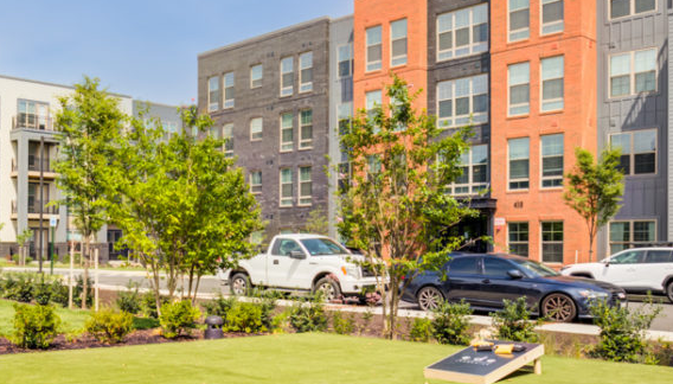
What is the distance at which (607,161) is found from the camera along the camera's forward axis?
32.4 metres

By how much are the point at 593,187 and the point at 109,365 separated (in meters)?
25.3

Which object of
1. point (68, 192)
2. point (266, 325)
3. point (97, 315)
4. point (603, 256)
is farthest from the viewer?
point (603, 256)

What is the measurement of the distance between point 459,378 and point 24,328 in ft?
22.3

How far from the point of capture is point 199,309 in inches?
639

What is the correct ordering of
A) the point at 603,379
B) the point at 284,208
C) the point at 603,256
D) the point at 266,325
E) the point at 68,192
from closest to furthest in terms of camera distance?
the point at 603,379, the point at 266,325, the point at 68,192, the point at 603,256, the point at 284,208

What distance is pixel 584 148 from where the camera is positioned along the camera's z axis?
114 ft

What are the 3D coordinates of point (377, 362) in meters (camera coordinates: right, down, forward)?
(0.56, 2.62, 11.87)

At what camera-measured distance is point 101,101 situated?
17.3m

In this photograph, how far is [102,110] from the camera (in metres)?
17.2

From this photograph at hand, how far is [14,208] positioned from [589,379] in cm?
5169

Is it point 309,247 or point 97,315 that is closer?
point 97,315

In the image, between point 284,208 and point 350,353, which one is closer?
point 350,353

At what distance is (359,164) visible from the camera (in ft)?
50.6

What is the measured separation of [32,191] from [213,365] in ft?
159

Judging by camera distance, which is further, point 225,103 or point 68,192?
point 225,103

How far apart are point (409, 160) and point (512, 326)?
3.56m

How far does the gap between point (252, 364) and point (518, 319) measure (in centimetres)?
503

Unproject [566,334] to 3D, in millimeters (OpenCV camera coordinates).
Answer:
(3763, 2489, 14134)

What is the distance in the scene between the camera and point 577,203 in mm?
33025

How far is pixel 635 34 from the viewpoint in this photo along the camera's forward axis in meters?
35.7

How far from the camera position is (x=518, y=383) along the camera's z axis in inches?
411

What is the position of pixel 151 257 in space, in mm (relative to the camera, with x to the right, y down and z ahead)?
(-4025, 1424, 15879)
